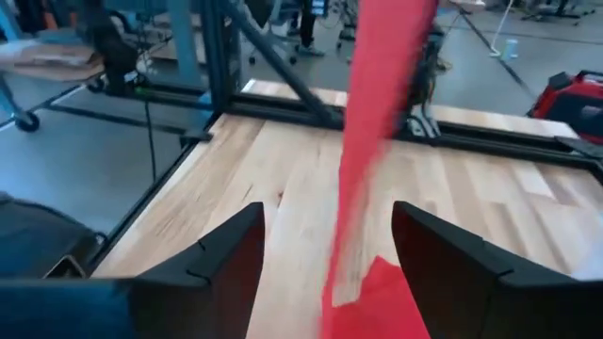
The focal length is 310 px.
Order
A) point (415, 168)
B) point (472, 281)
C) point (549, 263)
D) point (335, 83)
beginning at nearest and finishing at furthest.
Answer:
point (472, 281) → point (549, 263) → point (415, 168) → point (335, 83)

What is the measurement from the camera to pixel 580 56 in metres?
3.430

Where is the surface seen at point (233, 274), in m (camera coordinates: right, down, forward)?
(-0.016, 0.025, 0.070)

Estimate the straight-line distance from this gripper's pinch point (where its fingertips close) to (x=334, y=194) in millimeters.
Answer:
375

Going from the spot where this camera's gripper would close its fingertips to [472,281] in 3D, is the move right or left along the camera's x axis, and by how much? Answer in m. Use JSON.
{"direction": "right", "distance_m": 0.026}

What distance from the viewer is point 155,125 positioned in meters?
1.945

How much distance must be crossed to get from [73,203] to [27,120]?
2.742 feet

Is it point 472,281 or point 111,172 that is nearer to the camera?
point 472,281

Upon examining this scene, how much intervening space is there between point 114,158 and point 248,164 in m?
1.511

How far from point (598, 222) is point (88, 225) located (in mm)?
1661

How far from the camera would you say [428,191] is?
49.8cm

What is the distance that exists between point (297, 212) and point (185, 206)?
164 mm

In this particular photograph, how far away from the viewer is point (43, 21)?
2.285 metres

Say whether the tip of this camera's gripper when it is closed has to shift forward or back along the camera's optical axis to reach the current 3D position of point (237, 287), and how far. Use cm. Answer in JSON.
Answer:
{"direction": "back", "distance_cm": 3.4}

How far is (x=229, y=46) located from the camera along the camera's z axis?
588 mm

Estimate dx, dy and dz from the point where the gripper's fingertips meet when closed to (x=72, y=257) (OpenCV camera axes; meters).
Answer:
(-0.258, 0.079, 0.218)

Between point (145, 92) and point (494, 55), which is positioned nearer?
point (145, 92)

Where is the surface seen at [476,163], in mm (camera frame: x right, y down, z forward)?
(327, -9, 564)

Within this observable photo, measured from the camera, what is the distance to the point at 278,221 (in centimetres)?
43.2

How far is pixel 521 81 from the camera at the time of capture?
9.274 ft

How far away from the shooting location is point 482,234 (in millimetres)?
431

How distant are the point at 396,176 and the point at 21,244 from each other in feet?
1.665

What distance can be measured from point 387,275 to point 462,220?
0.164 metres

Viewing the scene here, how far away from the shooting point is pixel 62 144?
176.5 centimetres

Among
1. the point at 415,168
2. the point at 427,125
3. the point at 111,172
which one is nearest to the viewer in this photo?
the point at 415,168

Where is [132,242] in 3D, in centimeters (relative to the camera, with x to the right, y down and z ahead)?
(-21.7, 9.6, 39.1)

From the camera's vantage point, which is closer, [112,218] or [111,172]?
[112,218]
